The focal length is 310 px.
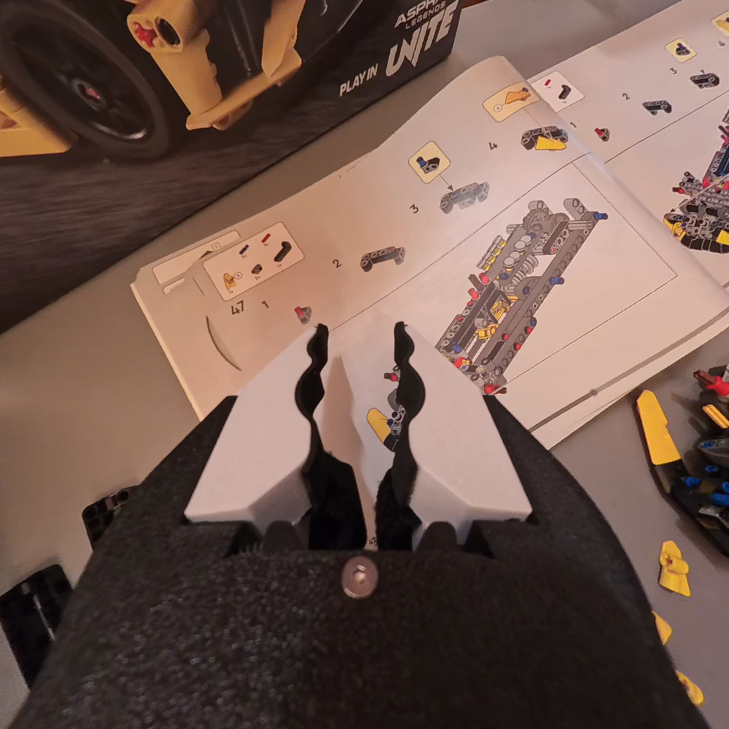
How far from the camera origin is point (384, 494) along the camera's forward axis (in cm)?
15.8

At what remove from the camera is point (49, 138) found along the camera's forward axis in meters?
0.120

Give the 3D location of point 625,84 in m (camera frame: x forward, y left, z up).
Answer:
(0.216, -0.184, 0.198)

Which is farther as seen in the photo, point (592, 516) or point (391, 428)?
point (391, 428)

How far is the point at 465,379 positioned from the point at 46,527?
212mm

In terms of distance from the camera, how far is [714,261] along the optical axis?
0.620ft

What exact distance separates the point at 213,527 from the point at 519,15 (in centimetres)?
37.2

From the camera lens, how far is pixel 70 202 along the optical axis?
141mm

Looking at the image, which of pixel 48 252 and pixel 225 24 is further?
pixel 48 252

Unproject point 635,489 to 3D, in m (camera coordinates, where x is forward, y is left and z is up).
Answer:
(0.164, -0.145, -0.067)

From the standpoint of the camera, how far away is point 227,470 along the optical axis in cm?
7.1

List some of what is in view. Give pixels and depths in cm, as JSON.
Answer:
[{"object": "open instruction booklet", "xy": [394, 236], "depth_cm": 18.3}, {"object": "yellow panel", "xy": [655, 434], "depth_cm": 16.4}]

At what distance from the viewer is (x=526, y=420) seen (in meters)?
0.161

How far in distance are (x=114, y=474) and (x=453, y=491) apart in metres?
0.176

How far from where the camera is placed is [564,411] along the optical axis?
15.7cm

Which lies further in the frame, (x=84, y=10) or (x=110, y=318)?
(x=110, y=318)

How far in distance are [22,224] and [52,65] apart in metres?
0.067

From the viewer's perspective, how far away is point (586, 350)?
156mm
